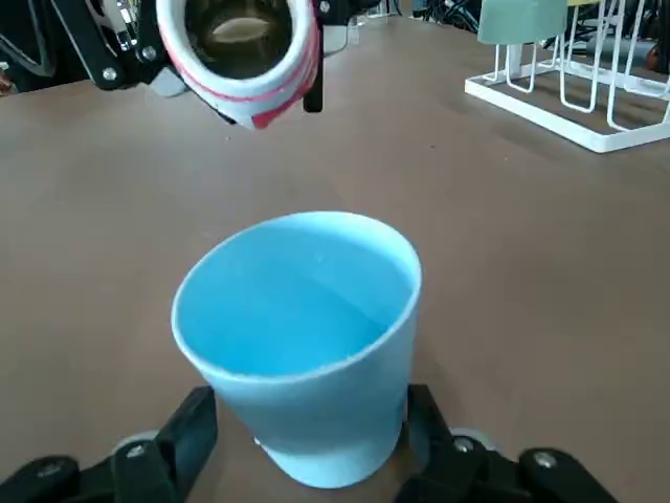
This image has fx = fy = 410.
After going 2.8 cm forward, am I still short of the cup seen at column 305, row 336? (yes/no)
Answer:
No.
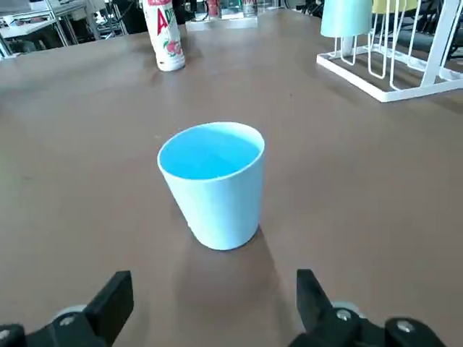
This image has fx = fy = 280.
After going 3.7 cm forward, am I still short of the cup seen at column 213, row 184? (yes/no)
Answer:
No.
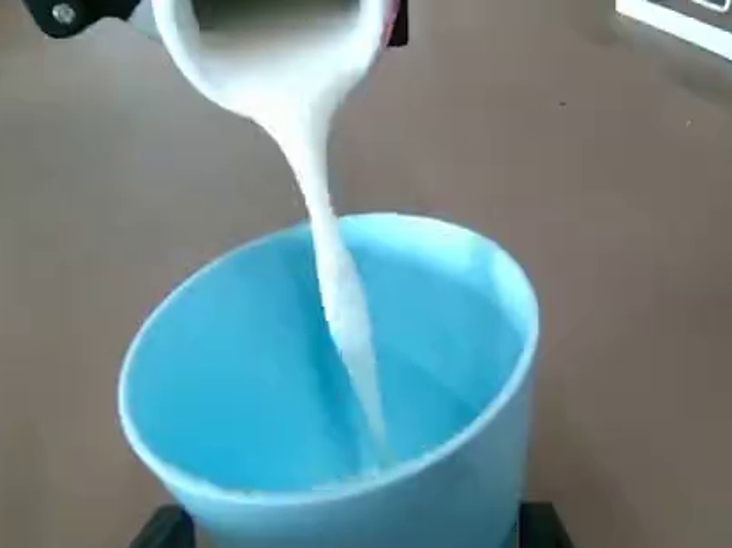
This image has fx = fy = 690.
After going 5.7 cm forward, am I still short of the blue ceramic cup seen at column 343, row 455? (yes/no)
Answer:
No.
